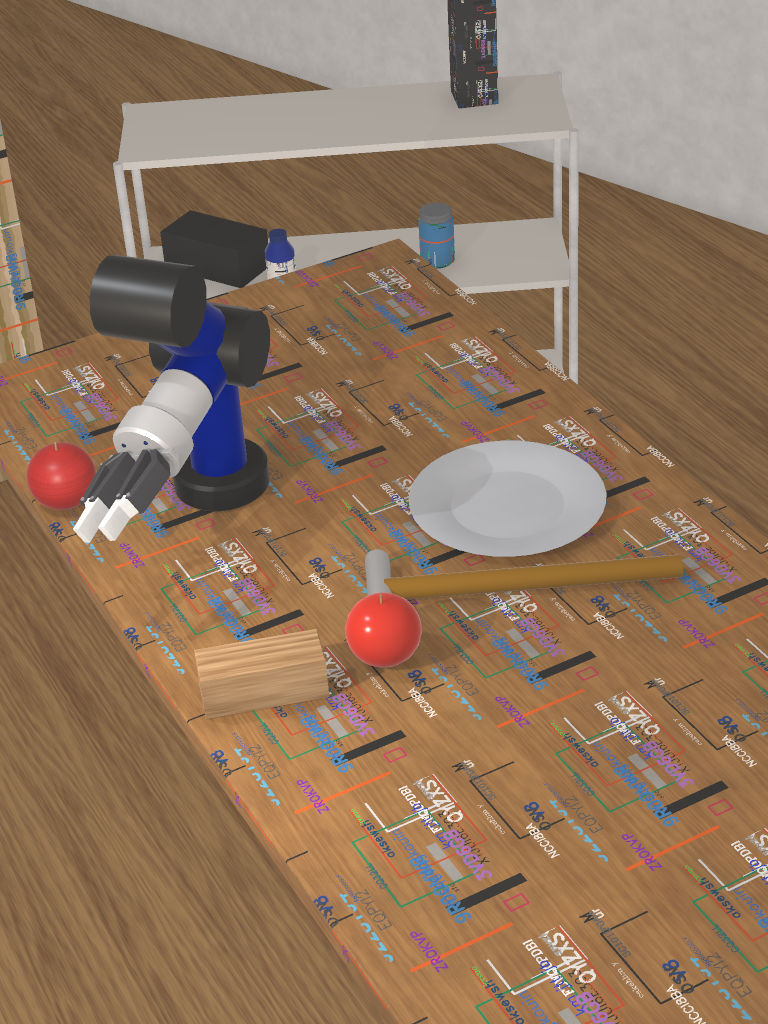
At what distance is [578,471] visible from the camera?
7.390 ft

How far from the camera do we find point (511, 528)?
2186mm

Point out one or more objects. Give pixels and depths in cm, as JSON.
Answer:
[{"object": "plate", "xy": [507, 498], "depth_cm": 223.2}, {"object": "block", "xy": [262, 673], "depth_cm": 194.4}]

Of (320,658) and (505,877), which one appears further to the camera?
(320,658)

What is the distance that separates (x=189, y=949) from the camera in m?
2.936

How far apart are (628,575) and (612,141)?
290.4cm

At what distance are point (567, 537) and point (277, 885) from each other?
110.3 centimetres

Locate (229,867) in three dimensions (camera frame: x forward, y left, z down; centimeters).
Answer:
(306.7, 24.4, 56.1)

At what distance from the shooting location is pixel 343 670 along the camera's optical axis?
2013 mm

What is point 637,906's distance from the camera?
1.733 m

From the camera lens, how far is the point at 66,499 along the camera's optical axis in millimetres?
2235

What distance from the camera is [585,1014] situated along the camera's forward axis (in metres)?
1.640

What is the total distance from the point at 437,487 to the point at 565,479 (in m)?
0.148

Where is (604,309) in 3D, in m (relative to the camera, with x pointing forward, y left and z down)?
(4.376, -0.496, -0.456)

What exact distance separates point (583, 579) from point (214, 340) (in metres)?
0.473

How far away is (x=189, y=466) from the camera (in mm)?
2266

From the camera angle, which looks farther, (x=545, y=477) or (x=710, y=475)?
(x=710, y=475)

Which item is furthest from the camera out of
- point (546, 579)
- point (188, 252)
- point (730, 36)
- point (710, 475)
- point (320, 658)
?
point (730, 36)
